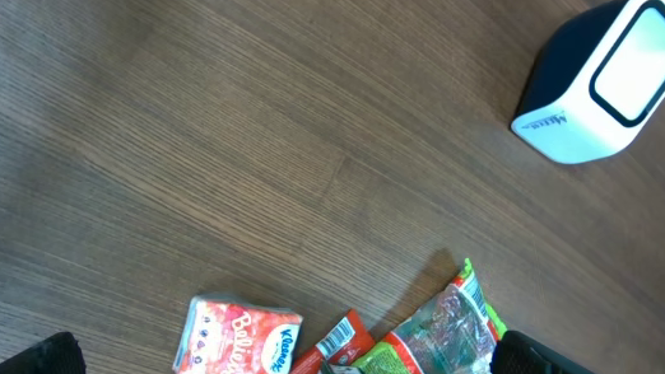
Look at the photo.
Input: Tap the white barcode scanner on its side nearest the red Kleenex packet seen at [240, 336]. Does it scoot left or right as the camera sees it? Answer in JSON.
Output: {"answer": "right"}
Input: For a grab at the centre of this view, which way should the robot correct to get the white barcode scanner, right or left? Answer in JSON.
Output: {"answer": "right"}
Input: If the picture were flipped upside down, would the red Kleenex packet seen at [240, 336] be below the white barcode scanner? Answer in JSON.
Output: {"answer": "no"}
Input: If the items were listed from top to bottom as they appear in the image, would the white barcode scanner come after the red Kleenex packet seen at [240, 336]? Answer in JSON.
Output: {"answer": "no"}
